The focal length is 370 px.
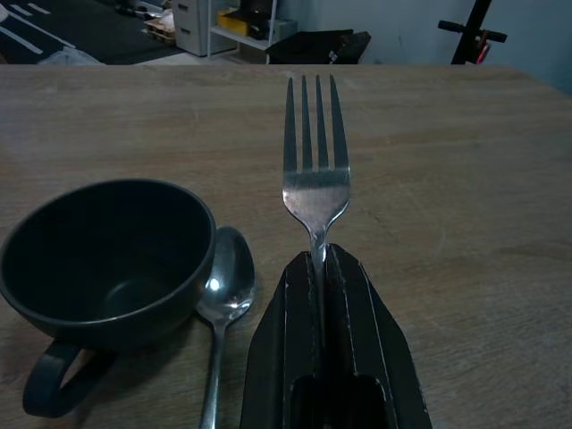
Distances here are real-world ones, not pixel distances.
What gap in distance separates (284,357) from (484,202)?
1.053 ft

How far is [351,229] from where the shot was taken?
0.934 feet

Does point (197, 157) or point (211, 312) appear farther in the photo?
point (197, 157)

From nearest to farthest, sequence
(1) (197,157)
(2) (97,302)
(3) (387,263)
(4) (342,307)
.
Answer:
(4) (342,307) → (2) (97,302) → (3) (387,263) → (1) (197,157)

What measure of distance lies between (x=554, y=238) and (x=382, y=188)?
0.14m

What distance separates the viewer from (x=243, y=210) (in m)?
0.29

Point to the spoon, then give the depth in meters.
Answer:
[225, 286], 0.210 meters

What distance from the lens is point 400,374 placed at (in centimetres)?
6.5

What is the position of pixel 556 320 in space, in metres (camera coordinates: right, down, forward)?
(0.172, 0.069, 0.239)

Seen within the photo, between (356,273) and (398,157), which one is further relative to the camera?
(398,157)

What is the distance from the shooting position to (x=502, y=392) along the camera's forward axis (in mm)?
197

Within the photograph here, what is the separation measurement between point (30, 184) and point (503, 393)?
348 millimetres

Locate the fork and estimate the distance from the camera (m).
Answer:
(315,171), 0.124 m

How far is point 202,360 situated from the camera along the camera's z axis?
0.20m

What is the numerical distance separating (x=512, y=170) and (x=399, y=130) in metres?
0.12

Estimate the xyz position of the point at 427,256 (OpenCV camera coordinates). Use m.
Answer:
(0.101, 0.032, 0.271)

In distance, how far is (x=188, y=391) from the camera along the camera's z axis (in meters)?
0.18

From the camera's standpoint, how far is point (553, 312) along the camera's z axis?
24.4 centimetres

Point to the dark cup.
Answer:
(108, 259)

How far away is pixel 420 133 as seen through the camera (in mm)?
423
